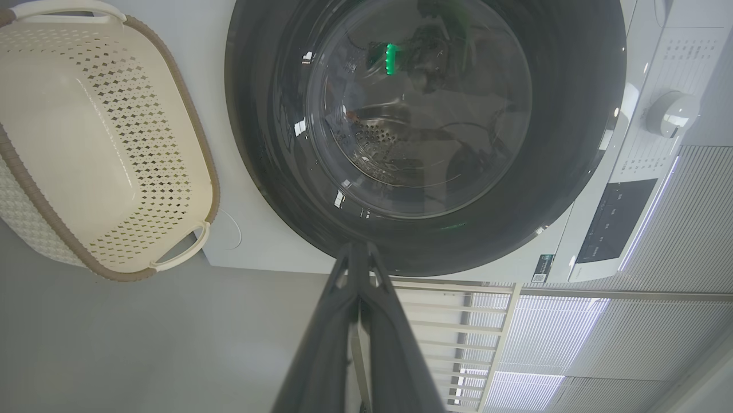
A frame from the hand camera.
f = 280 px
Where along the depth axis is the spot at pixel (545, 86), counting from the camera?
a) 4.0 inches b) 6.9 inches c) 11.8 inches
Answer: c)
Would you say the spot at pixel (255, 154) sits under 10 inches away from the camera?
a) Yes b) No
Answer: b)
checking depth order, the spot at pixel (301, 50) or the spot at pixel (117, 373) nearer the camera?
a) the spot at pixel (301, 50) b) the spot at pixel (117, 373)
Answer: a)
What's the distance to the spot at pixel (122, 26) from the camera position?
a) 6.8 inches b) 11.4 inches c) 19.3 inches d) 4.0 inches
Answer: b)
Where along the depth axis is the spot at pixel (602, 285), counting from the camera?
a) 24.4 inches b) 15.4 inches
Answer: a)
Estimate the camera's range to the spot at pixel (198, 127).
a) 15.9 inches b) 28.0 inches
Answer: a)
